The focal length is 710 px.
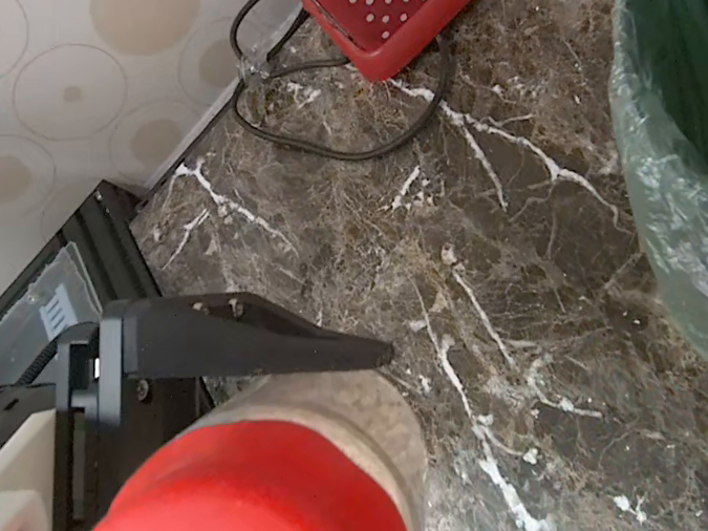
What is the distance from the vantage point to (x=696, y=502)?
1.386ft

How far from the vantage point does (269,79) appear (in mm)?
702

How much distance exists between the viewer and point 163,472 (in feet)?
0.50

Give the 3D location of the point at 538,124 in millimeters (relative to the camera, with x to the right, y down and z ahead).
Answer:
(147, -105, 533)

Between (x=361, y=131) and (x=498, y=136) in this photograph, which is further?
(x=361, y=131)

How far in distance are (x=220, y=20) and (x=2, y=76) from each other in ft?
0.69

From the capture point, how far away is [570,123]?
20.44 inches

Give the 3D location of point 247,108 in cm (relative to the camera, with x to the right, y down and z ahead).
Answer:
(-10.5, -15.1, 70.9)

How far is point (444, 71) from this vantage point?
1.933 feet

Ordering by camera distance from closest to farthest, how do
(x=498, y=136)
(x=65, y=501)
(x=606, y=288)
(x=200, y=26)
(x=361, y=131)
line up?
(x=65, y=501) < (x=606, y=288) < (x=498, y=136) < (x=361, y=131) < (x=200, y=26)

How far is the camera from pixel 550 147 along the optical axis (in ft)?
1.72

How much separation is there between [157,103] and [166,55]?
0.180 ft

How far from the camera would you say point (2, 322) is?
82.0cm

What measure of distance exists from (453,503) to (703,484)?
6.46 inches

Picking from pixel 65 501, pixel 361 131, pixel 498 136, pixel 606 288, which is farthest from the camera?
pixel 361 131

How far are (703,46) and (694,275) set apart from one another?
131 mm

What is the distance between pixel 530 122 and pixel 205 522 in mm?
458

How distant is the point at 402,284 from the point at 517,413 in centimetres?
13.2

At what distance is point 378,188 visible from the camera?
0.60 m

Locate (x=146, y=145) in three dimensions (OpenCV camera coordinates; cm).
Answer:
(-22.5, -12.8, 79.2)

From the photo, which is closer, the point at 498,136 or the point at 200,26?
the point at 498,136

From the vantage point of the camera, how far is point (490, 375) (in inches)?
20.04

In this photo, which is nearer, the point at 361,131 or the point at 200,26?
the point at 361,131
